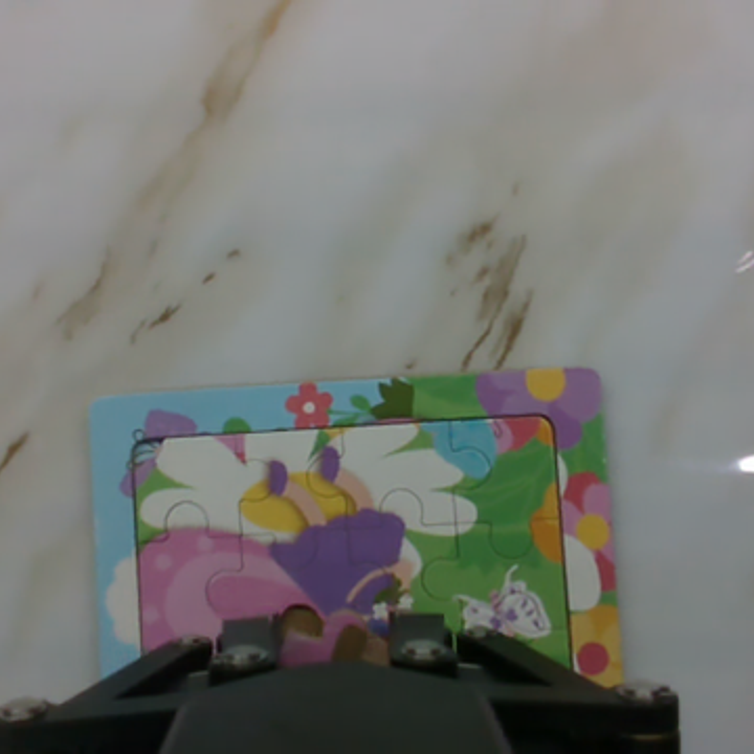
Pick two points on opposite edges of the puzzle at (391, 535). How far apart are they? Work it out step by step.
Physical size ≈ 14.7 cm
Edges: (99, 550), (610, 525)
Size in pixels = √((610 − 99)² + (550 − 525)²) = 512 px
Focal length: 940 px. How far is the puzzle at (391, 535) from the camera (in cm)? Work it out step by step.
Distance = focal length × physical size / size in pixels = 940 × 14.7 / 512 = 27.0 cm
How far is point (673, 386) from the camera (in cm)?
27.5
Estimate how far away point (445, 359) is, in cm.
27.7
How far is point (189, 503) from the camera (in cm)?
27.3
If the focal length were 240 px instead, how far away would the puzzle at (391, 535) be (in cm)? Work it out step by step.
Distance = focal length × physical size / size in pixels = 240 × 14.7 / 512 = 6.9 cm
